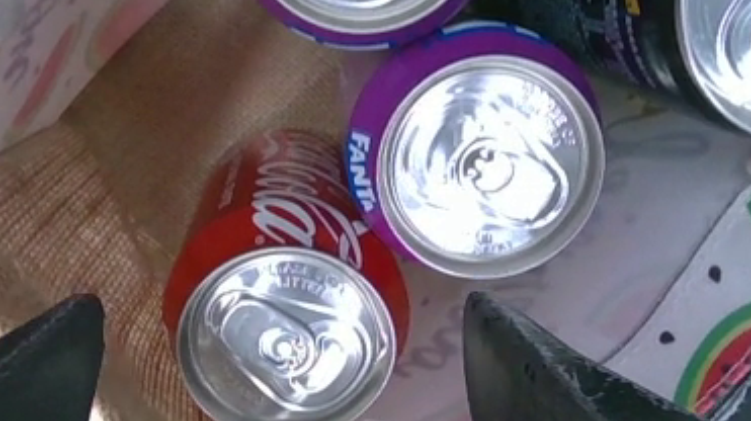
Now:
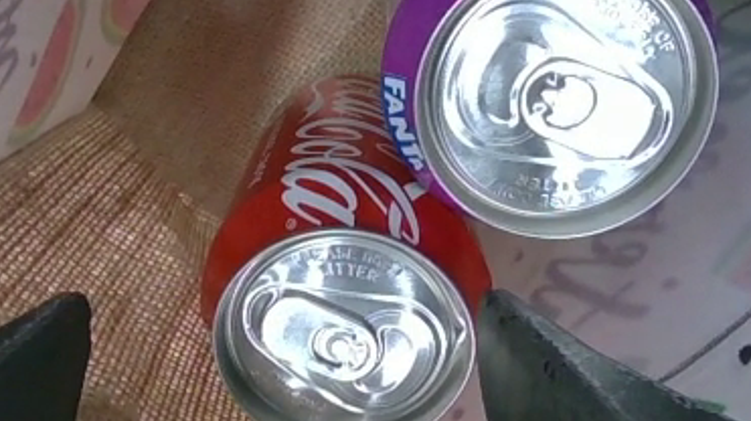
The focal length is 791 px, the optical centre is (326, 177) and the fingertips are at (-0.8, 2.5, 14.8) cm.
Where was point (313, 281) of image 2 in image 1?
[271, 290]
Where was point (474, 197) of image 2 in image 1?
[411, 237]
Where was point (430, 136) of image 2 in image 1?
[384, 184]
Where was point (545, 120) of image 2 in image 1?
[474, 183]
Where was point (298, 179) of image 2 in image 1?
[267, 205]
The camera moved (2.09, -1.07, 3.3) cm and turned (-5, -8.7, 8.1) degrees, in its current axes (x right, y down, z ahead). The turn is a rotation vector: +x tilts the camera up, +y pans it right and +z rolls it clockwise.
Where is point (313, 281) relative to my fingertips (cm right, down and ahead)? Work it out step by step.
Match in image 1: (271, 290)
Lens distortion: small
With the camera's turn undone = (271, 290) rotated by (5, 8.7, -8.1) degrees = (403, 219)
Parallax in x = 403 - 313 = 90 px
Pixels from centre = 403 - 326 = 77 px
Depth = (focal length * move right - pixels from centre * move ahead) / parallax = (791 * 2.09 - 77 * 3.3) / 90 = (1653.19 - 254.1) / 90 = 1399.09 / 90 = 15.5 cm
Right of the camera = (x - centre x) * depth / focal length = (313 - 326) * 15.5 / 791 = -0.3 cm
Down from the camera = (y - centre y) * depth / focal length = (281 - 177) * 15.5 / 791 = 2.0 cm
From the fingertips = (right, down, depth) - fingertips = (-0.3, 2.0, 15.5) - (-0.8, 2.5, 14.8) = (0.5, -0.5, 0.7) cm
Is that point where the fingertips would close? maybe
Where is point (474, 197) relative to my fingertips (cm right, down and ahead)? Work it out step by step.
Match in image 1: (411, 237)
Lens distortion: small
With the camera's turn undone = (411, 237) rotated by (5, 8.7, -8.1) degrees = (538, 147)
Parallax in x = 538 - 474 = 64 px
Pixels from centre = 538 - 326 = 212 px
Depth = (focal length * move right - pixels from centre * move ahead) / parallax = (791 * 2.09 - 212 * 3.3) / 64 = (1653.19 - 699.6) / 64 = 953.59 / 64 = 14.9 cm
Right of the camera = (x - centre x) * depth / focal length = (474 - 326) * 14.9 / 791 = 2.8 cm
Down from the camera = (y - centre y) * depth / focal length = (197 - 177) * 14.9 / 791 = 0.4 cm
From the fingertips = (right, down, depth) - fingertips = (2.8, 0.4, 14.9) - (-0.8, 2.5, 14.8) = (3.6, -2.1, 0.1) cm
Is that point where the fingertips would close? no
